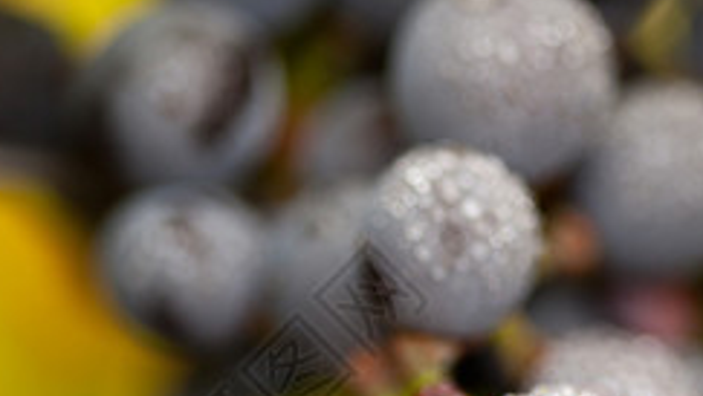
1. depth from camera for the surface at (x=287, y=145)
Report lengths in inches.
8.0 in
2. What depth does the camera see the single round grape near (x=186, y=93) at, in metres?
0.187 m
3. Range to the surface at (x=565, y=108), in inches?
6.7 in
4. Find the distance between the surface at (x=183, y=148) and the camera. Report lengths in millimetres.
189 mm
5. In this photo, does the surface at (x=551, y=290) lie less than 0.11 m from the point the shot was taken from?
no
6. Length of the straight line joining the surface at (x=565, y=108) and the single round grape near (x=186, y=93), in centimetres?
3.3 cm
